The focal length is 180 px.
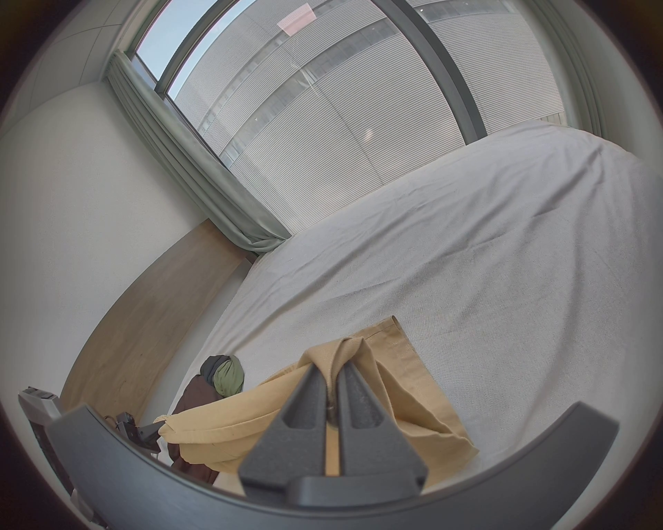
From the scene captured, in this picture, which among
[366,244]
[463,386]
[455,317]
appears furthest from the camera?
[366,244]

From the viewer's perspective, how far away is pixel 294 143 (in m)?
0.927

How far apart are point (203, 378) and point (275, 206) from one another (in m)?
1.089

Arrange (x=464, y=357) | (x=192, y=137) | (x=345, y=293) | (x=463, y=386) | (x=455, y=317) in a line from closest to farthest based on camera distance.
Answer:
1. (x=463, y=386)
2. (x=464, y=357)
3. (x=455, y=317)
4. (x=345, y=293)
5. (x=192, y=137)

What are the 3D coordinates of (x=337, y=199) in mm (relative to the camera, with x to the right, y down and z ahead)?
(42, -416, 1098)

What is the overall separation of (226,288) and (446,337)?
1230 millimetres

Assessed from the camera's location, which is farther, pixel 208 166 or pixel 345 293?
pixel 208 166

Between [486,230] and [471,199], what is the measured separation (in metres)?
0.140

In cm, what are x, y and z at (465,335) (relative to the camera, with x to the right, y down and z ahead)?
(18.1, 9.4, 19.7)

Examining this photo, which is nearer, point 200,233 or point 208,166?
point 208,166

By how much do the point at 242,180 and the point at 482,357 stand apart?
142.5cm

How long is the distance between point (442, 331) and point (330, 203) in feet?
3.405

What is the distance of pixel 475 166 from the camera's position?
18.25 inches

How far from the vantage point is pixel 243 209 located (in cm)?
105.0

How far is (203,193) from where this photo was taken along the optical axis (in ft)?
3.162

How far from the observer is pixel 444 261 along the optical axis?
0.306m

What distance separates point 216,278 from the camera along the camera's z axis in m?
1.002

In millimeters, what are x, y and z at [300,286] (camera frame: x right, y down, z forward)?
(-101, 69, 580)

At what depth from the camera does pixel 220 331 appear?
722 mm

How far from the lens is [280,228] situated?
3.957 ft

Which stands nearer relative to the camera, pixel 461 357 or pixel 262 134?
pixel 461 357

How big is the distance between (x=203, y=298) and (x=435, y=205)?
1187mm

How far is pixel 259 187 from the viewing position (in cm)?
112.5
